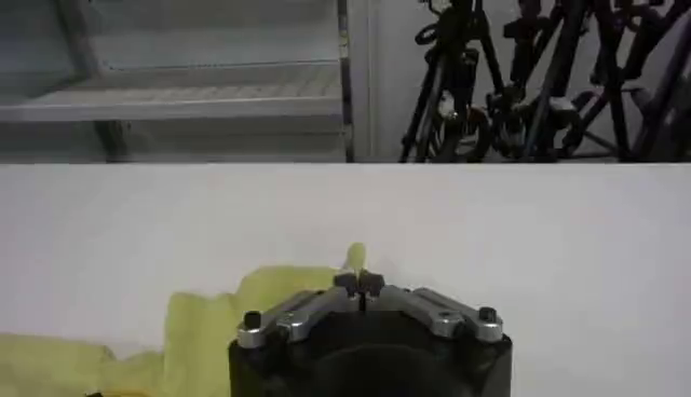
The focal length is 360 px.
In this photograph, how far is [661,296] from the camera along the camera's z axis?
0.683 ft

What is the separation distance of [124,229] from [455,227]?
270 millimetres

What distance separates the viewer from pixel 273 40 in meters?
1.086

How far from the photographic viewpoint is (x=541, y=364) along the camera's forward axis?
0.177 metres

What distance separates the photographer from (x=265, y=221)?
0.970 feet

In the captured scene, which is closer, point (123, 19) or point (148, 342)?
point (148, 342)

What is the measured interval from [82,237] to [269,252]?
0.164 m

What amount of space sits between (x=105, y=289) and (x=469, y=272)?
0.798 feet

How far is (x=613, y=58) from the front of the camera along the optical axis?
2.866 ft

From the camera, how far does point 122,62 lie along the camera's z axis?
46.26 inches

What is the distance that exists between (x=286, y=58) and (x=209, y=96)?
34.4 cm

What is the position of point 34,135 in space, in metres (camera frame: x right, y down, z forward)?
(-1.014, -0.225, 1.136)

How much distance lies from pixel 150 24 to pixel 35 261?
1101mm

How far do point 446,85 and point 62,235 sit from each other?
0.778 metres

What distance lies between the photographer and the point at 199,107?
2.750ft

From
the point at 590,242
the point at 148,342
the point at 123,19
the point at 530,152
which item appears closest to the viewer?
the point at 148,342

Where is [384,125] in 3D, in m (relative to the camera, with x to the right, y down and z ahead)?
(0.126, -0.285, 1.283)

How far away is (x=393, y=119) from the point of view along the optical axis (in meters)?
1.272

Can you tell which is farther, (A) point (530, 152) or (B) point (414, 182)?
(A) point (530, 152)

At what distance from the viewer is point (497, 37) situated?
1.075 metres

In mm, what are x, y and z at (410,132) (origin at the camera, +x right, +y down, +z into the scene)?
(199, -239, 1168)

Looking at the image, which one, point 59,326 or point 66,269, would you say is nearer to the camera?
point 59,326

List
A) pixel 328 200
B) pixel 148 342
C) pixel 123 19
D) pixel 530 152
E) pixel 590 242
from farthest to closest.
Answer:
pixel 123 19, pixel 530 152, pixel 328 200, pixel 590 242, pixel 148 342
